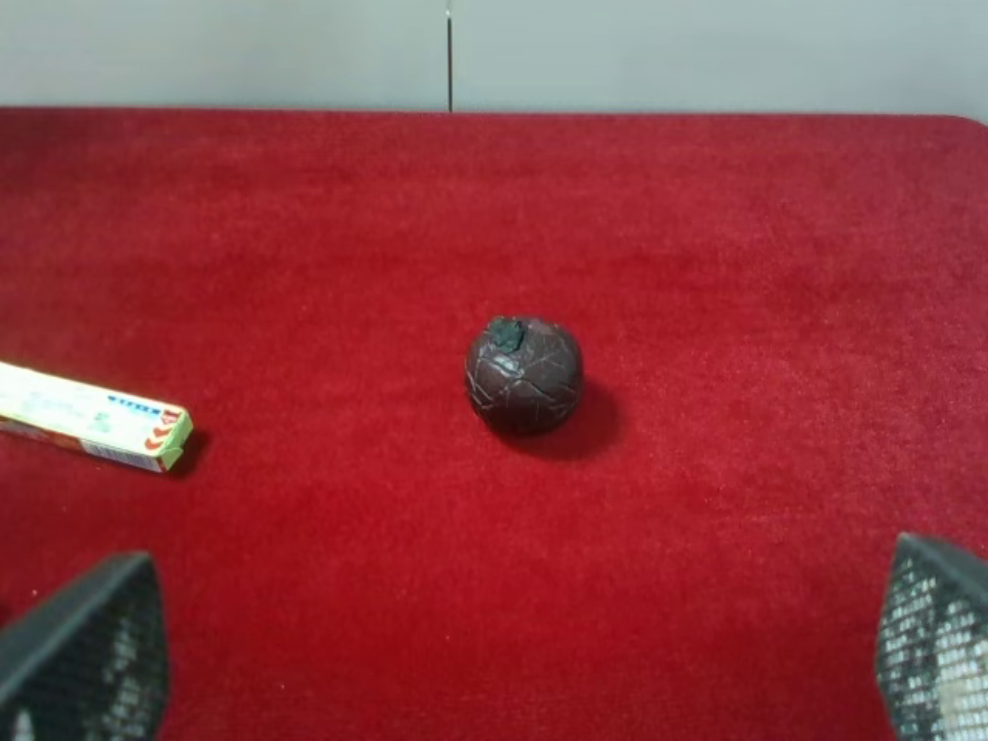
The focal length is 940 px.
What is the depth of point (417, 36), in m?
0.64
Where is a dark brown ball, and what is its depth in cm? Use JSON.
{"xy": [524, 374], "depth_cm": 43.5}
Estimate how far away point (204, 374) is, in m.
0.49
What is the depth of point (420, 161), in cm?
61.9
